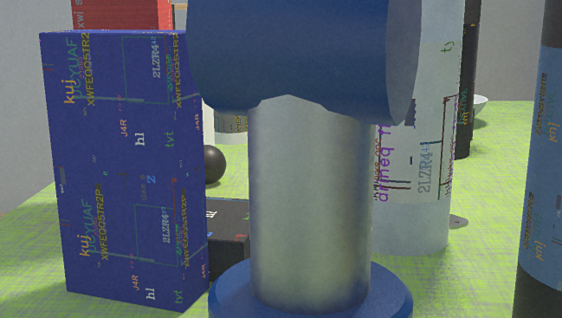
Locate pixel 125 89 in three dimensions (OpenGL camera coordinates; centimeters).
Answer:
(-8.5, 3.8, -33.8)

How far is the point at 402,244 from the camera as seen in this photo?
1.447ft

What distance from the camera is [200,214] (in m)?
0.372

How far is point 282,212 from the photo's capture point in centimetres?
28.0

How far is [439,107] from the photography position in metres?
0.420

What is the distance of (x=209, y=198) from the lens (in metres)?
0.476

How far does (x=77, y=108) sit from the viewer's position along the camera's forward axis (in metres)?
0.352

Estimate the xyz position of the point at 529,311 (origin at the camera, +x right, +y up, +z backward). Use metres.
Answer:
(0.129, -0.079, -0.323)

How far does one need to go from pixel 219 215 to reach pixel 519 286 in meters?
0.204

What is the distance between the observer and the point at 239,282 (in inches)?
12.76

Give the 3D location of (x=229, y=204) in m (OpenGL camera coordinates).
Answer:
(-0.038, -0.035, -0.461)

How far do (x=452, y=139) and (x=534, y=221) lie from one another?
132 millimetres

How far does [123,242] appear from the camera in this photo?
0.364m

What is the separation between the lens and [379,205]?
0.439 metres
